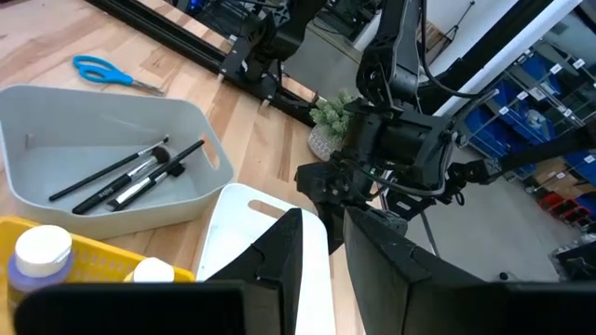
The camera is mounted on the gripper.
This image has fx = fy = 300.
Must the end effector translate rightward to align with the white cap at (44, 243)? No
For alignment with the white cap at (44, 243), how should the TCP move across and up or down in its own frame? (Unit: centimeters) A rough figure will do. You'd move 17 centimeters left and 5 centimeters down.
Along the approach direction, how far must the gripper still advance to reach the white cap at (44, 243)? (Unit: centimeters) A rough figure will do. Still 6 centimeters.
